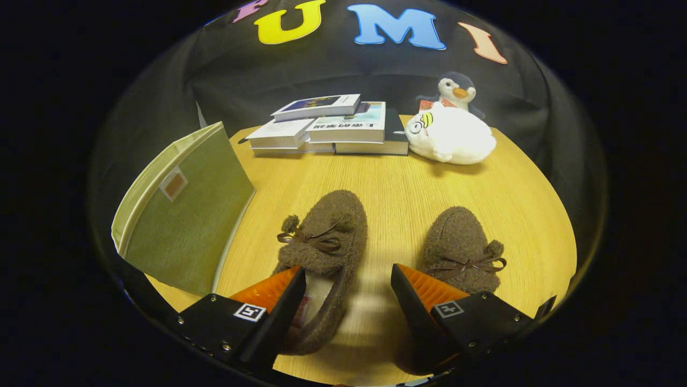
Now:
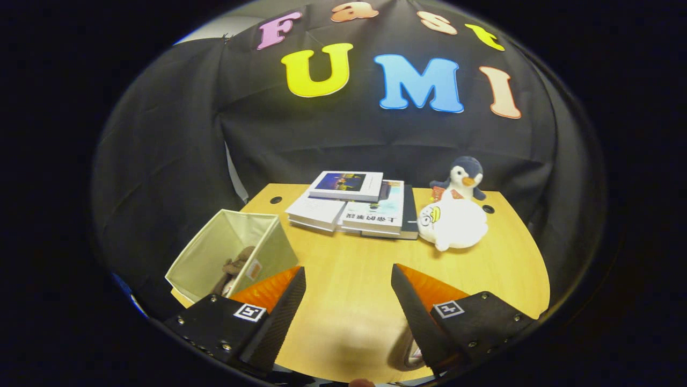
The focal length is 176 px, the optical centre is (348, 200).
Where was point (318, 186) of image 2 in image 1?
[285, 109]
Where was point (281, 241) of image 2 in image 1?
[223, 153]
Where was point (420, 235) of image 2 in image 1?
[411, 147]
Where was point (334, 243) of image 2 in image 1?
[301, 164]
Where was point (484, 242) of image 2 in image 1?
[493, 164]
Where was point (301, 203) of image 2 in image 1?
[265, 128]
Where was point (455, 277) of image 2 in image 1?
[469, 202]
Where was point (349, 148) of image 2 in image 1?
[323, 81]
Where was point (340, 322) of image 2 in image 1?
hidden
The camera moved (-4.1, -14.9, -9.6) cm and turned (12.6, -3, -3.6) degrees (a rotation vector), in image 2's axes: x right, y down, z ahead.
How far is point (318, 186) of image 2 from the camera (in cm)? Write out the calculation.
Same point in image 1: (285, 109)
Lens distortion: too large to triangulate
Depth ≈ 58.4 cm
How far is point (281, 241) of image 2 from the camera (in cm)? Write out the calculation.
Same point in image 1: (223, 153)
Lens distortion: too large to triangulate
Depth ≈ 34.9 cm
